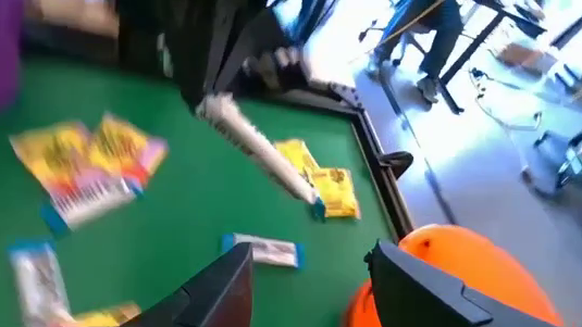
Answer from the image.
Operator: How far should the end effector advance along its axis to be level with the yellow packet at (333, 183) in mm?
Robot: That'd be 379 mm.
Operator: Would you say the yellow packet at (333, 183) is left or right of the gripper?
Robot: Right, I think.
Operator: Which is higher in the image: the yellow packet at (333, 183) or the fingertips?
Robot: In the image, the yellow packet at (333, 183) appears higher than the fingertips.
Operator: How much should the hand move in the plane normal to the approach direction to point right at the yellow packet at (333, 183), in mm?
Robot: Go 61 mm to the right and 104 mm down.
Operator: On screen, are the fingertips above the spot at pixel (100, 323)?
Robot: Yes.
